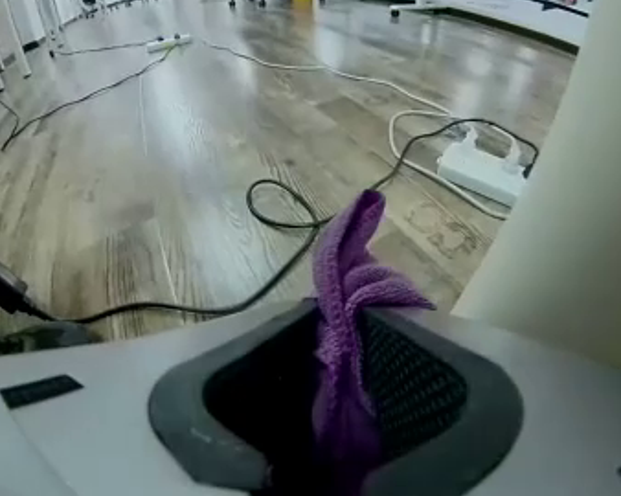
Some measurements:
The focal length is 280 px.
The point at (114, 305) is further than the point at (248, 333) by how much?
25.7 centimetres
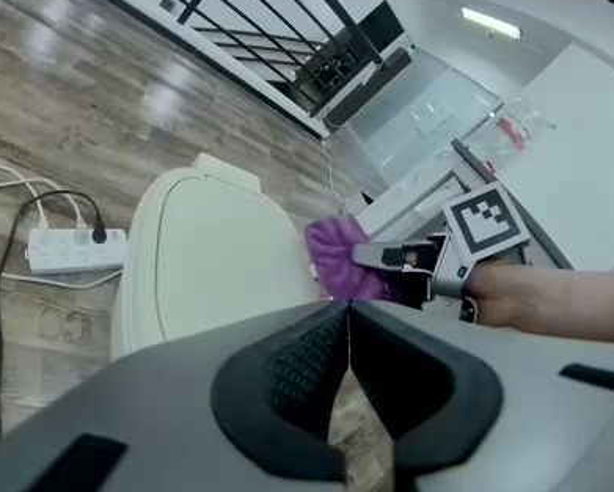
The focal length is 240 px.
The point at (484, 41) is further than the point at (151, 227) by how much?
197.6 centimetres
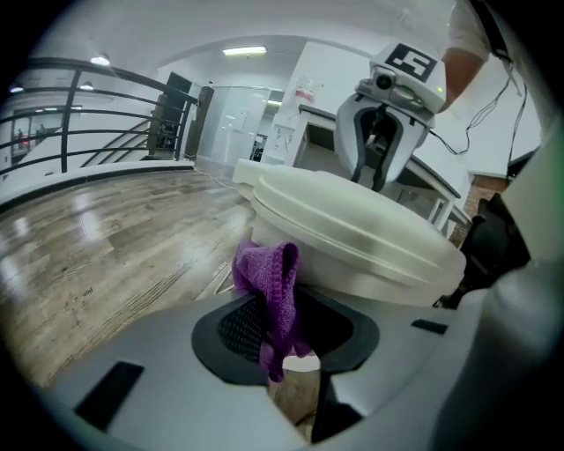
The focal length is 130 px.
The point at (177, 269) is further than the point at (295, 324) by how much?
29.1 centimetres
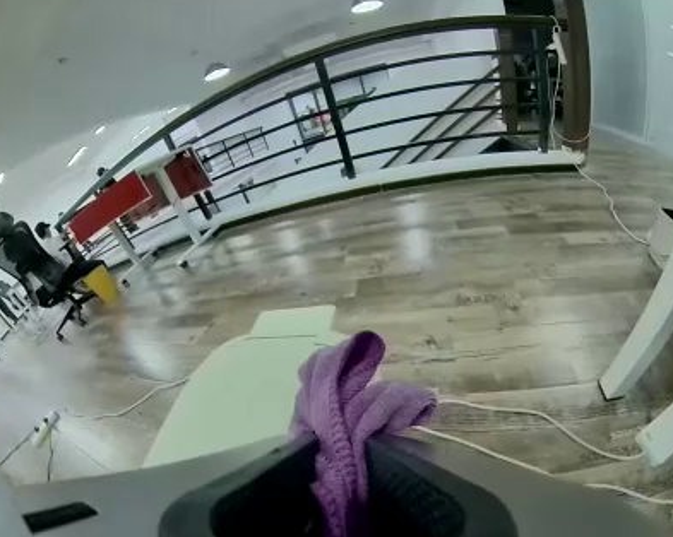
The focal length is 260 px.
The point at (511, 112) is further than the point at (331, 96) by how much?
79.9 centimetres
